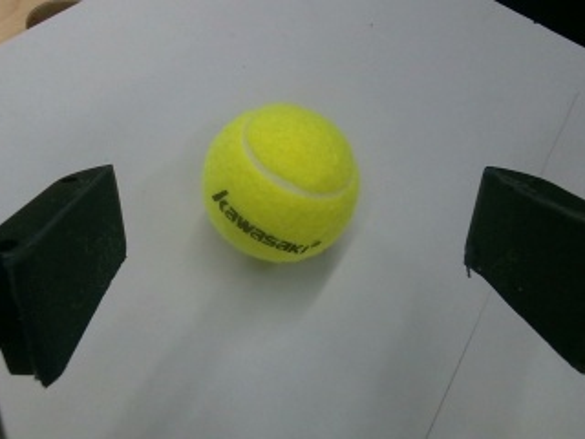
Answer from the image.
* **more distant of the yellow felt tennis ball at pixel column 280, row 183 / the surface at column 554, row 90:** The surface at column 554, row 90
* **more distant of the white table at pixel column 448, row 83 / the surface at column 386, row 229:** The white table at pixel column 448, row 83
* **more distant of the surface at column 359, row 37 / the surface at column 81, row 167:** The surface at column 359, row 37
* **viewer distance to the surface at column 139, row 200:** 0.188m
